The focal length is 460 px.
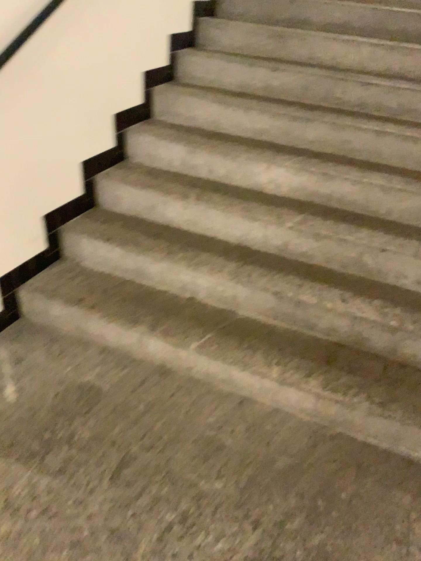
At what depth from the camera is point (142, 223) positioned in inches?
89.4

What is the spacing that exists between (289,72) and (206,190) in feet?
3.24

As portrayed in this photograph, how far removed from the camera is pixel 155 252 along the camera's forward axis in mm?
2082

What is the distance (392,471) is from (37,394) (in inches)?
51.3

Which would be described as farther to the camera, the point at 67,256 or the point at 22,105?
the point at 67,256

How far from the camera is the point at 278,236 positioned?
2084 mm

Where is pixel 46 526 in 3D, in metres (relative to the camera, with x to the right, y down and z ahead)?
(-0.47, 0.73, 1.33)

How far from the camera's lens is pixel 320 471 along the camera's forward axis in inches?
61.2

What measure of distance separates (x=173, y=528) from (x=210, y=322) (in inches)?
31.6

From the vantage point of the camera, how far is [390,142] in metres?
2.30

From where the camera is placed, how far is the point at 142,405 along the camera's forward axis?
1728mm

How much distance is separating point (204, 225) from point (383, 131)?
1.05m

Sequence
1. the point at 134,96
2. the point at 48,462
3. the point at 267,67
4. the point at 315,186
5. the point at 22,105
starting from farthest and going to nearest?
1. the point at 267,67
2. the point at 134,96
3. the point at 315,186
4. the point at 22,105
5. the point at 48,462

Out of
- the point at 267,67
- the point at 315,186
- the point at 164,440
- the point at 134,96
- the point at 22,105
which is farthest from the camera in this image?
the point at 267,67

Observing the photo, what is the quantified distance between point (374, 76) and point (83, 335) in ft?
6.82

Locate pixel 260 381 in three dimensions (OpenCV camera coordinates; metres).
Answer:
(0.19, 0.40, 1.74)

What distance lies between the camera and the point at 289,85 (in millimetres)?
2619

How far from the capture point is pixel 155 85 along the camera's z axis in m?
2.68

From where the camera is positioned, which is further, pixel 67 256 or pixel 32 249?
pixel 67 256

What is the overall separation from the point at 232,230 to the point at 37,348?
1.00 metres

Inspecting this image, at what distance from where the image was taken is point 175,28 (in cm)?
281

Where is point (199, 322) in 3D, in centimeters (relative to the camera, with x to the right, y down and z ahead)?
(-4, 20, 192)

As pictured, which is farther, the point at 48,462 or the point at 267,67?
the point at 267,67
